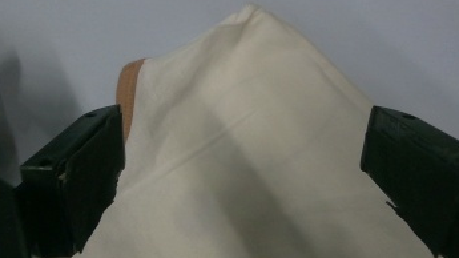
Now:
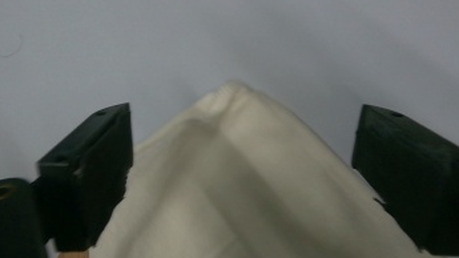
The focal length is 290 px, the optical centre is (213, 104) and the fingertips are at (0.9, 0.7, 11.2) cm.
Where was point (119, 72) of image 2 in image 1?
out of view
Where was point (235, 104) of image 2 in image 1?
[253, 19]
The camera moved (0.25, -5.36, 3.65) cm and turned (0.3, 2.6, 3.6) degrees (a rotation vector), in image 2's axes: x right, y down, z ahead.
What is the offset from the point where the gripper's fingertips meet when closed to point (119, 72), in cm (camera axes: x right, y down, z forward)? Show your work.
In image 1: out of view, so can't triangulate
Depth ~ 16.9 cm
Right of the camera = (x - centre x) * depth / focal length = (119 - 213) * 16.9 / 290 = -5.5 cm
Down from the camera = (y - centre y) * depth / focal length = (72 - 104) * 16.9 / 290 = -1.9 cm
Offset = (right, down, depth) - fingertips = (-5.5, -1.9, 16.9) - (0.9, 0.7, 11.2) = (-6.4, -2.6, 5.7) cm
Between the fingers? no
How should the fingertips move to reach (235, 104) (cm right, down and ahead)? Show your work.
In image 1: (253, 19)
Lens distortion: small
With the camera's turn undone = (253, 19) rotated by (-0.3, -2.6, -3.6) degrees = (234, 19)
Parallax in y = 19 - 104 = -85 px
Pixels from centre = 19 - 104 = -85 px
Depth = (focal length * move down - pixels from centre * move ahead) / parallax = (290 * (-5.36) - (-85) * 3.65) / (-85) = (-1554.4 - (-310.25)) / (-85) = -1244.15 / (-85) = 14.6 cm
Right of the camera = (x - centre x) * depth / focal length = (235 - 213) * 14.6 / 290 = 1.1 cm
Down from the camera = (y - centre y) * depth / focal length = (104 - 104) * 14.6 / 290 = 0.0 cm
Offset = (right, down, depth) - fingertips = (1.1, 0.0, 14.6) - (0.9, 0.7, 11.2) = (0.2, -0.7, 3.4) cm
Between the fingers? no
